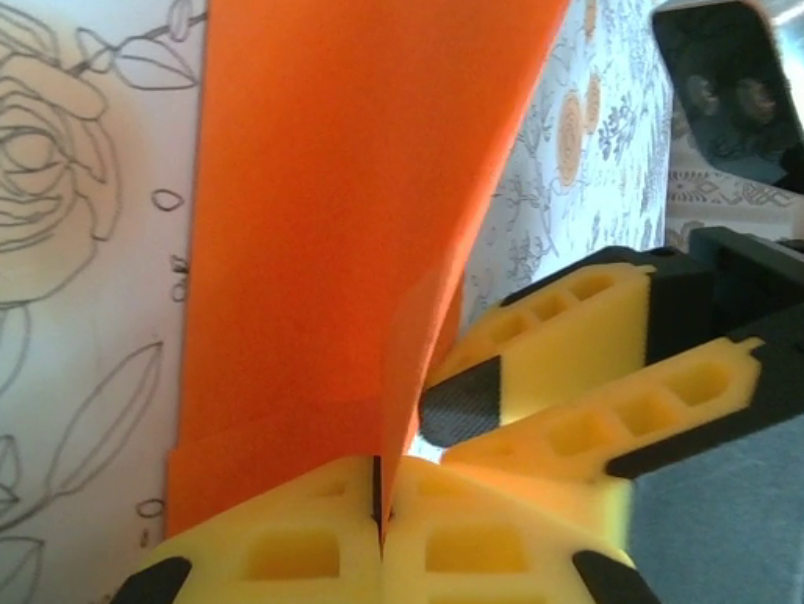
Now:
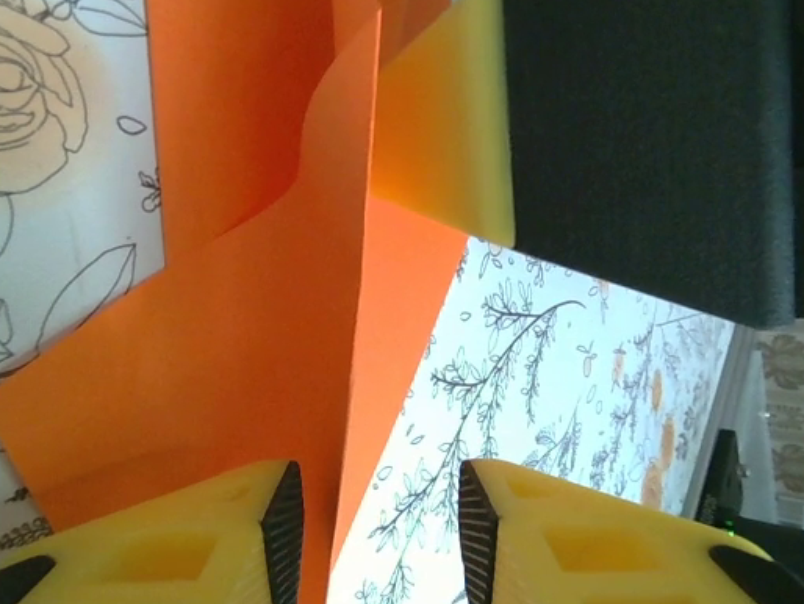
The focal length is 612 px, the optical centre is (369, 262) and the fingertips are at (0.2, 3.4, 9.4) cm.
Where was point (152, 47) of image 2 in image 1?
[203, 105]
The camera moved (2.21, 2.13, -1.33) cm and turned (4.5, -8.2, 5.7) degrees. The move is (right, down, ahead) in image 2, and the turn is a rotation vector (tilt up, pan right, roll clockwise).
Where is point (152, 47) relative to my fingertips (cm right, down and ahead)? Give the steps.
Match in image 1: (203, 105)
Lens distortion: small
Corrected for the turn = (203, 105) rotated by (-4.5, 8.2, -5.7) degrees = (284, 171)
Disparity in x = 284 - 152 = 132 px
Pixels from centre = 284 - 369 = -85 px
Depth = (focal length × move right - pixels from centre × move ahead) / disparity = (612 × 2.21 - (-85) × (-1.33)) / 132 = (1352.52 - 113.05) / 132 = 1239.47 / 132 = 9.4 cm
Right of the camera = (x - centre x) × depth / focal length = (152 - 369) × 9.4 / 612 = -3.3 cm
Down from the camera = (y - centre y) × depth / focal length = (47 - 262) × 9.4 / 612 = -3.3 cm
From the fingertips = (right, down, depth) - fingertips = (-3.3, -3.3, 9.4) - (0.2, 3.4, 9.4) = (-3.5, -6.7, 0.0) cm
Is that point where the fingertips would close? no
